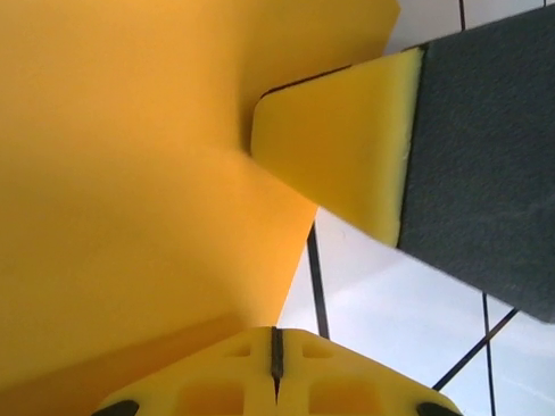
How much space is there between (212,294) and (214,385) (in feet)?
0.094

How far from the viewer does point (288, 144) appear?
0.305 feet

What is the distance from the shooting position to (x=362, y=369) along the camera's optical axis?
2.93 inches

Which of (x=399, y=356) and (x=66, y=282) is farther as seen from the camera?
(x=399, y=356)

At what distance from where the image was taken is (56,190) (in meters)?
0.077

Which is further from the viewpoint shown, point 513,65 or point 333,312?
point 333,312

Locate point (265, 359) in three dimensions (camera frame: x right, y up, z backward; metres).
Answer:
(-0.002, -0.026, -0.078)

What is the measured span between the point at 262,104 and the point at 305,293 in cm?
5.2

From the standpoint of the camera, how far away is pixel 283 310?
11.5cm

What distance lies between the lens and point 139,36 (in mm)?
85

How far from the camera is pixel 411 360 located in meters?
0.156

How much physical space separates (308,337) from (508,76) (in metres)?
0.057

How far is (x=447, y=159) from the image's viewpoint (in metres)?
0.076

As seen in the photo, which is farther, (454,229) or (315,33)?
(315,33)

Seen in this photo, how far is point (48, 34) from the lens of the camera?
0.074m

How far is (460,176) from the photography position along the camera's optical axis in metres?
0.076

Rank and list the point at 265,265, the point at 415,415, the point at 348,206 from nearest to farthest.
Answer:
the point at 415,415
the point at 348,206
the point at 265,265

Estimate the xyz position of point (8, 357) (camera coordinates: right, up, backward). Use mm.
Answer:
(-44, -24, -73)

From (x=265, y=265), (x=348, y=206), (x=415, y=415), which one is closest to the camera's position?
(x=415, y=415)

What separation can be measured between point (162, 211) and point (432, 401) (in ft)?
0.192

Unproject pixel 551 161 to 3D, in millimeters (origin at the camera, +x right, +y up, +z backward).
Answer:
(44, 7, -73)

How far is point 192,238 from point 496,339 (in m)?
0.168
